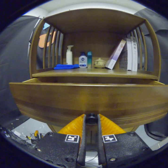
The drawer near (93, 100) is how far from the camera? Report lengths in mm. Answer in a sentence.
The estimated depth of the drawer near (93, 100) from the camera is 129 mm.

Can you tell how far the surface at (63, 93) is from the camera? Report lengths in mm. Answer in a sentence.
The camera sees the surface at (63, 93) at a depth of 134 mm.

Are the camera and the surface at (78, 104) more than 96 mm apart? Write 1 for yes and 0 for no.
1

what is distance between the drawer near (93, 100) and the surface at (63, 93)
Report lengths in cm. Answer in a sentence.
The segment joining the drawer near (93, 100) and the surface at (63, 93) has a length of 5.6 cm.

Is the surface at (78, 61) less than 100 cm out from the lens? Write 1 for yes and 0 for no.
1

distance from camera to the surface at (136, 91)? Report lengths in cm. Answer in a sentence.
Relative to the camera, the surface at (136, 91) sits at a depth of 11.3 cm.

